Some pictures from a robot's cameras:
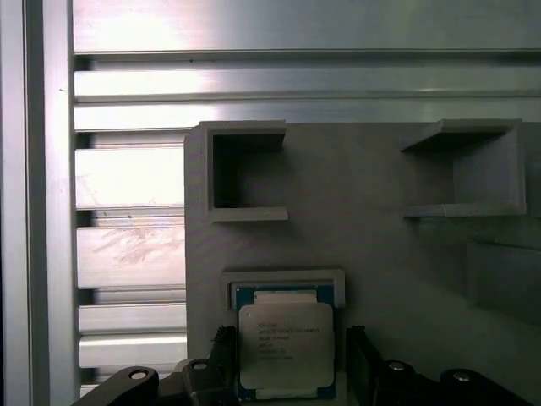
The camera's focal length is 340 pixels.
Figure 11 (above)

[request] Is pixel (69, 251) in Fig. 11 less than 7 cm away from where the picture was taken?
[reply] No.
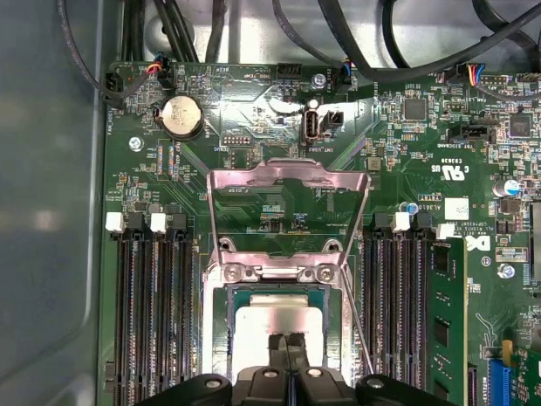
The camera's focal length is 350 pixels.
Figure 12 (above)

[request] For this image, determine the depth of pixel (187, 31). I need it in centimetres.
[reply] 19.3 cm.
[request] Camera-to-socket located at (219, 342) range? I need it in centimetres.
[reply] 17.4 cm.
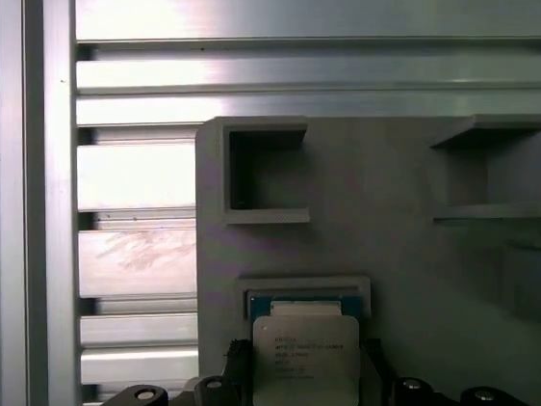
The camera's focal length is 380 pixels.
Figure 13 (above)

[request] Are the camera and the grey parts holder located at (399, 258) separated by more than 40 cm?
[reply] No.
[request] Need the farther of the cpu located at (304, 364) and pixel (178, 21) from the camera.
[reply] Pixel (178, 21).
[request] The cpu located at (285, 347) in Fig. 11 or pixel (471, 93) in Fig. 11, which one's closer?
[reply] The cpu located at (285, 347) in Fig. 11.
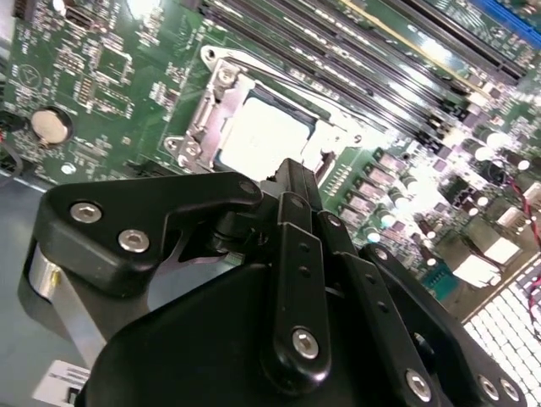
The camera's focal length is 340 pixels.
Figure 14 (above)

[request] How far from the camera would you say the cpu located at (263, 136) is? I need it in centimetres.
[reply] 18.9 cm.
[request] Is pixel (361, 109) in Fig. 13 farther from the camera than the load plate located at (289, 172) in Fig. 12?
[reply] Yes.
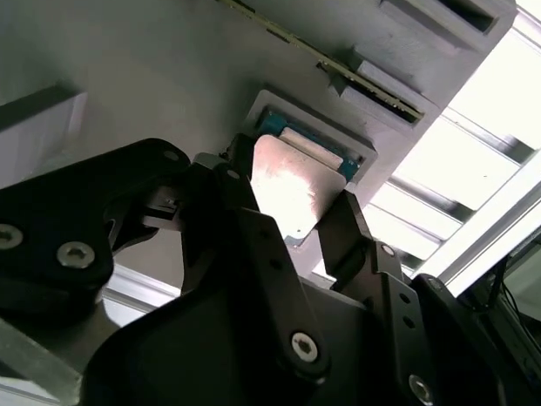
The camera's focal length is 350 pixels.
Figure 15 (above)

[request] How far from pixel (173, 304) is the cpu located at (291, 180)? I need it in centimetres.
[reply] 8.9 cm.
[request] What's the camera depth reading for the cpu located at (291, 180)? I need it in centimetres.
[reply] 14.9 cm.
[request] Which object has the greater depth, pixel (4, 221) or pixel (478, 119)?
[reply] Pixel (478, 119).
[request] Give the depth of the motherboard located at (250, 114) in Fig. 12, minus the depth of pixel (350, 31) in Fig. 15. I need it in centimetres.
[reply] 4.6 cm.
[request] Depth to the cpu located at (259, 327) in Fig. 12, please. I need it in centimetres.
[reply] 16.9 cm.
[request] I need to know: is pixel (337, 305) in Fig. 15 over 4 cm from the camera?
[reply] Yes.
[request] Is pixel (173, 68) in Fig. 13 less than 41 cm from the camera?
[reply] Yes.
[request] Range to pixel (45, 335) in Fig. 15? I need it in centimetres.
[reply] 6.0 cm.
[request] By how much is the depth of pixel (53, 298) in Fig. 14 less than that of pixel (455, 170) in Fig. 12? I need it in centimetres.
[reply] 10.9 cm.
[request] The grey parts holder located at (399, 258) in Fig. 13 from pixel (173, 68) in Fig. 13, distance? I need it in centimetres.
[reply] 13.9 cm.
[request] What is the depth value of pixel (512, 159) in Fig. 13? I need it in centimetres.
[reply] 15.6 cm.
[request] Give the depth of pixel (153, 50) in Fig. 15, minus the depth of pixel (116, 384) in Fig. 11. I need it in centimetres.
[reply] 4.0 cm.
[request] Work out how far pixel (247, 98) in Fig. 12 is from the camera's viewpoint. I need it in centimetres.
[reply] 18.3 cm.
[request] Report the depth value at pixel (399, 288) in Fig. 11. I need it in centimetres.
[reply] 16.8 cm.
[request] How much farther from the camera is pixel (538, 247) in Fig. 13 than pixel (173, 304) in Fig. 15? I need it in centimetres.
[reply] 10.4 cm.
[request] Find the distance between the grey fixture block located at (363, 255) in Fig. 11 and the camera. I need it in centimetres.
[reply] 16.8 cm.
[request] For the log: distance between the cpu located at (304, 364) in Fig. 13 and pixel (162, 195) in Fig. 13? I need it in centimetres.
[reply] 9.8 cm.
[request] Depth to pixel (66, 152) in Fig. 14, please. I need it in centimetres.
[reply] 20.6 cm.
